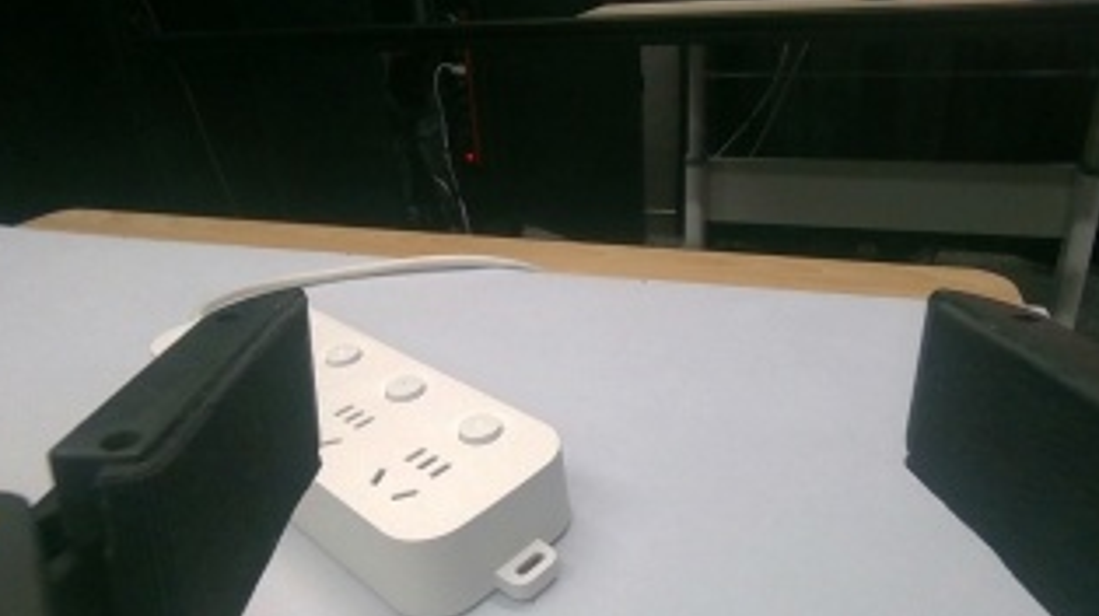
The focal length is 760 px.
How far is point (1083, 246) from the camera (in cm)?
146.8
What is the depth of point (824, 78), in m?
1.901
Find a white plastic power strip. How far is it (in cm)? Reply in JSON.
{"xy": [432, 509], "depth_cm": 22.0}
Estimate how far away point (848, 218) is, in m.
1.734
